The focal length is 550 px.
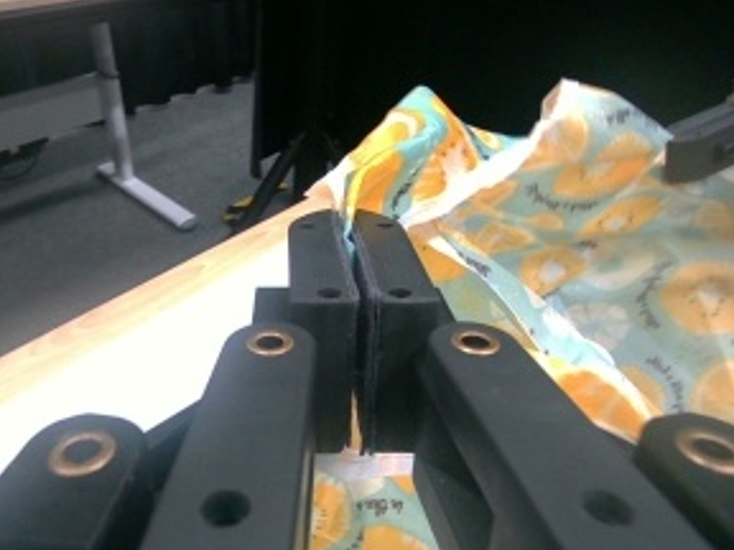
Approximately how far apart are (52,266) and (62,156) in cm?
69.5

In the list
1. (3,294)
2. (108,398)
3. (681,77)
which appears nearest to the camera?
(108,398)

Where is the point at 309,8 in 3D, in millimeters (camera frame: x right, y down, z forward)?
(-150, -685, 1401)

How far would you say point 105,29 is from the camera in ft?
4.952

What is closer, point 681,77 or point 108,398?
point 108,398

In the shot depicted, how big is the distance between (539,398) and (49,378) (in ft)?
1.432

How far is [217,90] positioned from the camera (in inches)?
103.21

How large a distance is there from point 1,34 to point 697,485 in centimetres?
116.5

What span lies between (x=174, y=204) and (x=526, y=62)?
112.9 cm

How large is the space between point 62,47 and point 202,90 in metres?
0.782

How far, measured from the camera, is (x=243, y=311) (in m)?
0.492

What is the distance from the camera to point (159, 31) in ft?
7.201

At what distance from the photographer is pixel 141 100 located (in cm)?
229.3

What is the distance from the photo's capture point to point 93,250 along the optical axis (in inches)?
61.68

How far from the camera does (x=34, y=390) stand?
0.393m

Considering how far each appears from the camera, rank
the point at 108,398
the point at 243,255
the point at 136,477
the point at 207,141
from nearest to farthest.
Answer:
the point at 136,477 < the point at 108,398 < the point at 243,255 < the point at 207,141

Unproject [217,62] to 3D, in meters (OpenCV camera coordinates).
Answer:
(-0.699, -0.996, 2.503)

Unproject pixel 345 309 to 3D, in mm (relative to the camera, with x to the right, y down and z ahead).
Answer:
(-4, 5, 85)

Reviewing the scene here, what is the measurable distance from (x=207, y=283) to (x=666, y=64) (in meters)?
0.918

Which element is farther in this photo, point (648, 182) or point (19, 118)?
point (19, 118)

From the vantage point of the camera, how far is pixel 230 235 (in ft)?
5.460

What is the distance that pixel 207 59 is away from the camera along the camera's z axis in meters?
2.455

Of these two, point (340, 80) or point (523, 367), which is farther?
point (340, 80)
